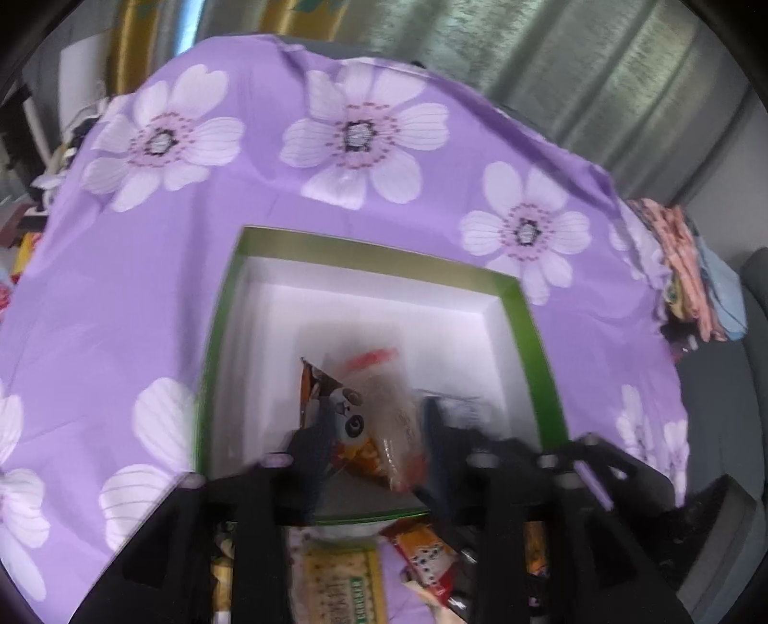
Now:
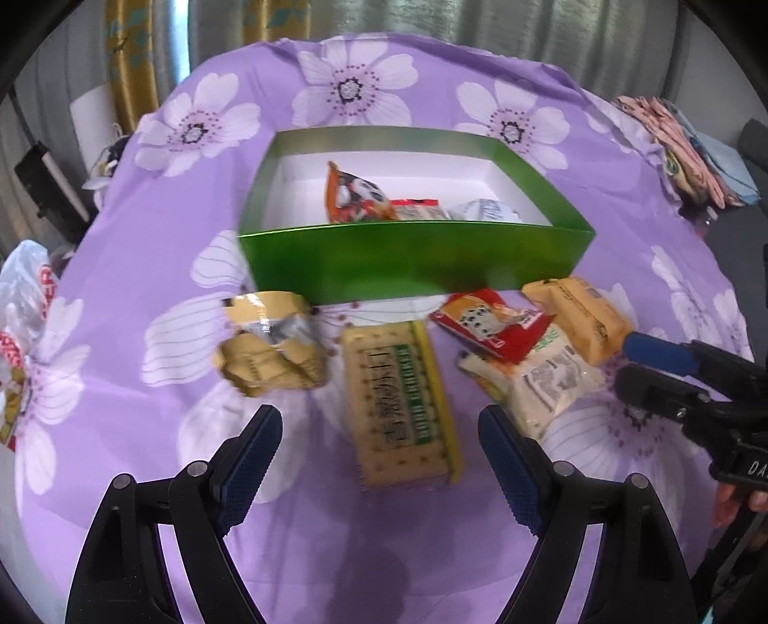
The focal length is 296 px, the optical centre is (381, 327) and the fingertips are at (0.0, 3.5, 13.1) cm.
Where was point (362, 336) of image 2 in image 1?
[320, 563]
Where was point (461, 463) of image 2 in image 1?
out of view
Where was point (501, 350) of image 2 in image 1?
[440, 597]
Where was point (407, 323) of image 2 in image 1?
[363, 553]
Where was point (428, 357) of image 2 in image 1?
[377, 586]
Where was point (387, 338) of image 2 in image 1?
[344, 569]
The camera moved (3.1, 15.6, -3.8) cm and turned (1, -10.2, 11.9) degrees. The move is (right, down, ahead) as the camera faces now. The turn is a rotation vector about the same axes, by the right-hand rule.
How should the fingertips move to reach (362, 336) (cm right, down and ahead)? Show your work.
Same point in image 1: (320, 563)
Lens distortion: too large to triangulate
Depth ≈ 18.1 cm
Right of the camera = (x − centre x) × depth ÷ focal length = (362 − 381) × 18.1 ÷ 296 = -1.2 cm
Down from the camera = (y − centre y) × depth ÷ focal length = (336 − 327) × 18.1 ÷ 296 = 0.6 cm
Offset = (right, down, depth) − fingertips = (-1.2, 0.6, 18.1) − (0.0, 3.5, 13.1) = (-1.2, -2.9, 5.0) cm
Between the fingers? no
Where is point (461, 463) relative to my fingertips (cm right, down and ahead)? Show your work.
Same point in image 1: out of view, so can't triangulate
Depth ≈ 13.8 cm
Right of the camera ≈ 4.1 cm
Down from the camera ≈ 7.0 cm
Offset = (right, down, depth) − fingertips = (4.1, 7.0, 13.8) − (0.0, 3.5, 13.1) = (4.1, 3.5, 0.7) cm
Between the fingers? no
